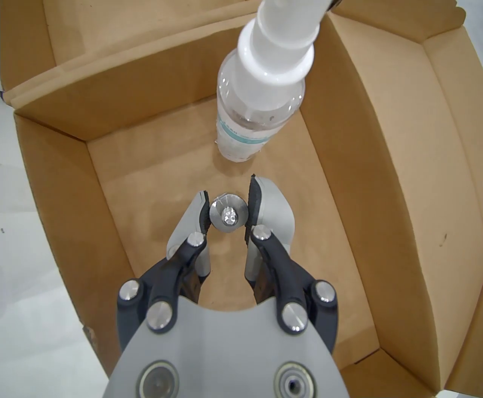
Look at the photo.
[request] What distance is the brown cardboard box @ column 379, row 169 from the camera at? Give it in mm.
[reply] About 126 millimeters.
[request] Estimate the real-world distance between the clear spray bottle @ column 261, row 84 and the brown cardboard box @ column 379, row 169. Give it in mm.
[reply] About 116 millimeters.
